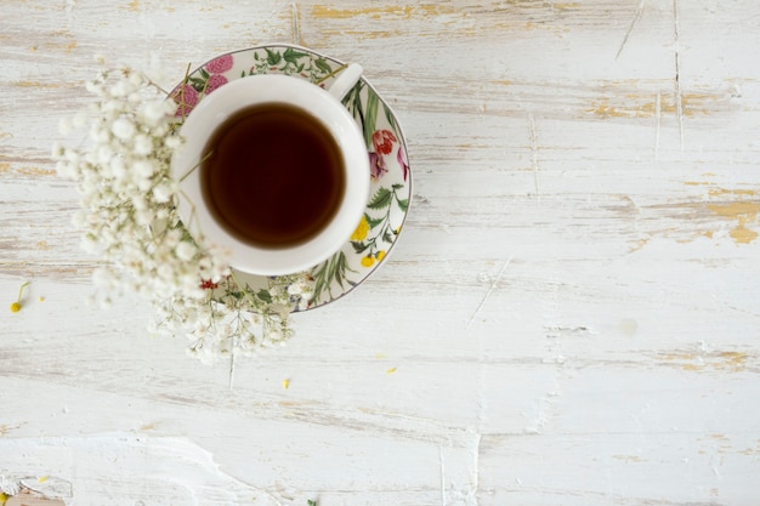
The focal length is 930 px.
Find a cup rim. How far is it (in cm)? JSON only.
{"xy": [315, 108], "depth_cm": 48.0}
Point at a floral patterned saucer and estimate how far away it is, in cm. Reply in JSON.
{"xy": [378, 153], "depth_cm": 50.2}
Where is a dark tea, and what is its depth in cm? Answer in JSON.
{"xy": [272, 175], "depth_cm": 50.1}
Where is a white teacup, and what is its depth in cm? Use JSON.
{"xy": [271, 178], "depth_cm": 50.1}
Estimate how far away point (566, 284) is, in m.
0.55
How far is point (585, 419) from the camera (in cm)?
55.1
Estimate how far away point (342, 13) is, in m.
0.53
